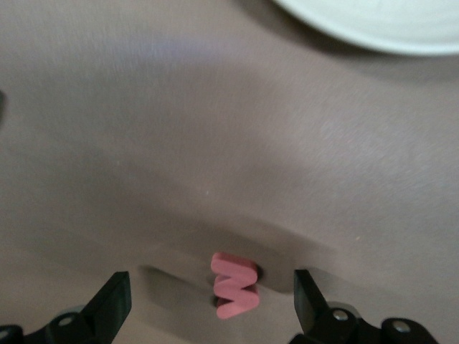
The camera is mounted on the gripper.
the pink zigzag letter horizontal side vs hand ... Right.
